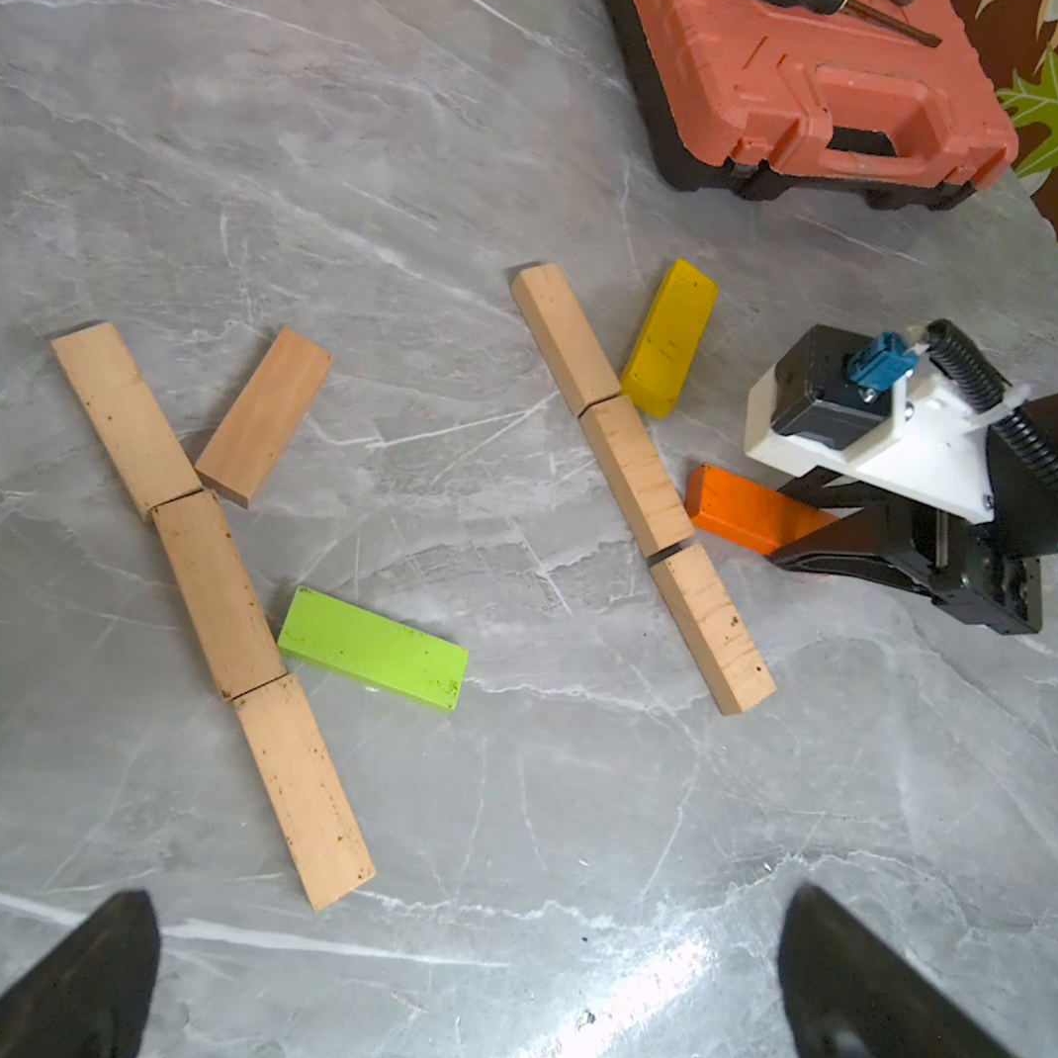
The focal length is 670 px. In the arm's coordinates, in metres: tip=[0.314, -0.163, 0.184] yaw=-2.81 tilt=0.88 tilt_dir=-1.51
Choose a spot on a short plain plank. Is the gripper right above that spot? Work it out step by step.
Short plain plank: at (274, 712)
Where the gripper would land: (328, 869)
Offset right in the picture ≈ -0.024 m
Offset up in the picture ≈ 0.051 m
Picture right, in the arm's axes = (cos(yaw), sin(yaw)) = (cos(-2.81), sin(-2.81)) = (-0.946, -0.326)
Picture up, in the arm's axes = (-sin(yaw), cos(yaw)) = (0.326, -0.946)
Move = offset right × picture right + offset up × picture up = -0.024 × (-0.946, -0.326) + 0.051 × (0.326, -0.946) = (0.039, -0.040) m
Goal = tip + move = (0.314, -0.163) + (0.039, -0.040) = (0.353, -0.203) m
Distance to move = √(0.039² + (-0.040)²) = 0.056 m
Lined up (within 0.02 m)? 0.056 ≥ 0.02, so no
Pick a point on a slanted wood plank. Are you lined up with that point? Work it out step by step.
Slanted wood plank: at (254, 431)
Where the gripper would land: (328, 869)
Offset right in the picture ≈ -0.042 m
Offset up in the picture ≈ 0.157 m
Picture right, in the arm's axes = (cos(yaw), sin(yaw)) = (cos(-2.81), sin(-2.81)) = (-0.946, -0.326)
Picture up, in the arm's axes = (-sin(yaw), cos(yaw)) = (0.326, -0.946)
Move = offset right × picture right + offset up × picture up = -0.042 × (-0.946, -0.326) + 0.157 × (0.326, -0.946) = (0.091, -0.135) m
Goal = tip + move = (0.314, -0.163) + (0.091, -0.135) = (0.405, -0.298) m
Distance to move = √(0.091² + (-0.135)²) = 0.163 m
Lined up (within 0.02 m)? 0.163 ≥ 0.02, so no
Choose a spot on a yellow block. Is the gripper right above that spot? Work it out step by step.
Yellow block: at (689, 292)
Where the gripper would land: (328, 869)
Offset right in the picture ≈ 0.182 m
Offset up in the picture ≈ 0.278 m
Picture right, in the arm's axes = (cos(yaw), sin(yaw)) = (cos(-2.81), sin(-2.81)) = (-0.946, -0.326)
Picture up, in the arm's axes = (-sin(yaw), cos(yaw)) = (0.326, -0.946)
Move = offset right × picture right + offset up × picture up = 0.182 × (-0.946, -0.326) + 0.278 × (0.326, -0.946) = (-0.082, -0.322) m
Goal = tip + move = (0.314, -0.163) + (-0.082, -0.322) = (0.232, -0.485) m
Distance to move = √((-0.082)² + (-0.322)²) = 0.332 m
Lined up (within 0.02 m)? 0.332 ≥ 0.02, so no
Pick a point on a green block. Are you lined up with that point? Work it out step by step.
Green block: at (333, 633)
Where the gripper would land: (328, 869)
Offset right in the picture ≈ -0.004 m
Offset up in the picture ≈ 0.081 m
Picture right, in the arm's axes = (cos(yaw), sin(yaw)) = (cos(-2.81), sin(-2.81)) = (-0.946, -0.326)
Picture up, in the arm's axes = (-sin(yaw), cos(yaw)) = (0.326, -0.946)
Move = offset right × picture right + offset up × picture up = -0.004 × (-0.946, -0.326) + 0.081 × (0.326, -0.946) = (0.030, -0.075) m
Goal = tip + move = (0.314, -0.163) + (0.030, -0.075) = (0.344, -0.238) m
Distance to move = √(0.030² + (-0.075)²) = 0.081 m
Lined up (within 0.02 m)? 0.081 ≥ 0.02, so no
